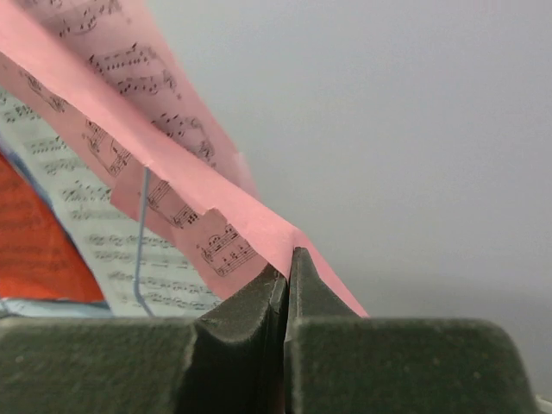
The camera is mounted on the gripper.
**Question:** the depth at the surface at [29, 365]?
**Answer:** Approximately 3.3 cm.

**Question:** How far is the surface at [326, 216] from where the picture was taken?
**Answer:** Approximately 73.2 cm.

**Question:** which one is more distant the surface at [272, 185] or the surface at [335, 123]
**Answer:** The surface at [272, 185].

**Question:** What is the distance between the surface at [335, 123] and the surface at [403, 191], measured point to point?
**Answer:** Approximately 15.8 cm.

